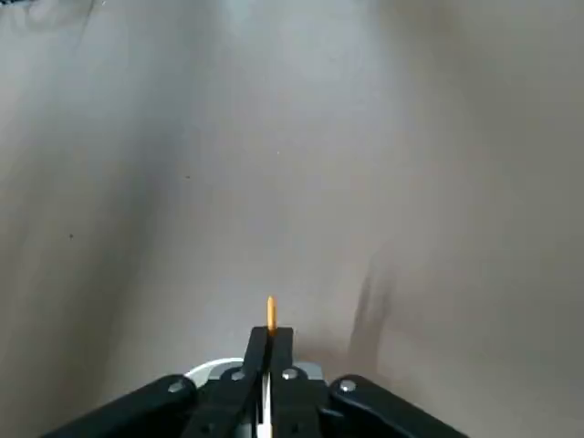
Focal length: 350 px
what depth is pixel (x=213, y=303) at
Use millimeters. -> 251 mm.
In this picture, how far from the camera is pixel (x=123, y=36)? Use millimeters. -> 377 mm.
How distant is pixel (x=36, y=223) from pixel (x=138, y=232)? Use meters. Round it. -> 0.15 m.
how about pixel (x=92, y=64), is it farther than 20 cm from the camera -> Yes.
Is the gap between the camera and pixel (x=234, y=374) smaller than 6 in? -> Yes.
